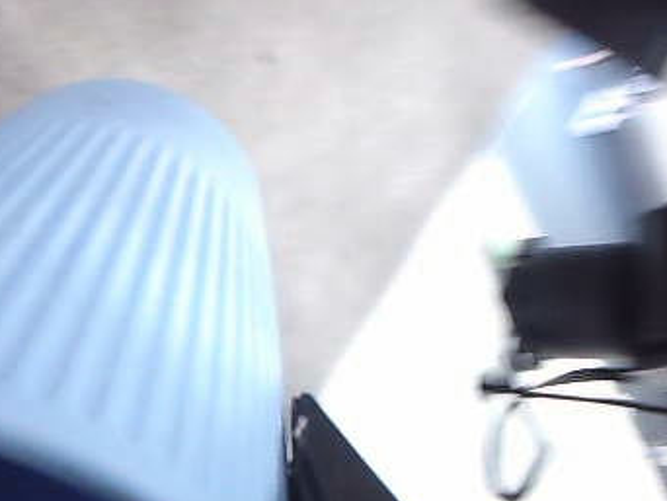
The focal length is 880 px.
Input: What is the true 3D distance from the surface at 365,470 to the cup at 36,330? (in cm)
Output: 3.9 cm
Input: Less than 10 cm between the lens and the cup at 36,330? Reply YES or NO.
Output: YES
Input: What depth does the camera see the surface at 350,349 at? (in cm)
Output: 38.8 cm
